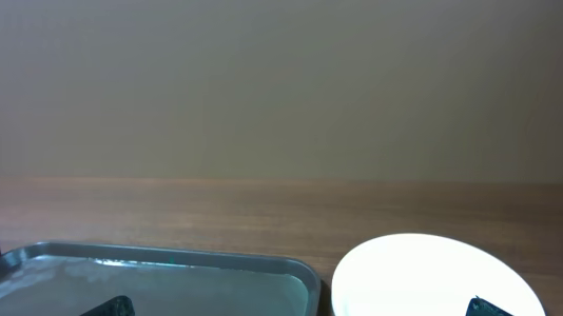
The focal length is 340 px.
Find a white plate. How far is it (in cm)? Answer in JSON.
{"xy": [409, 278], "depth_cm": 38.0}
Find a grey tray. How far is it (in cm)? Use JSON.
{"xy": [226, 304], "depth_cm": 35.8}
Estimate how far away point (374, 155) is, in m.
0.607
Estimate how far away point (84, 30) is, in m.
0.574
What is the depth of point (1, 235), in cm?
50.9
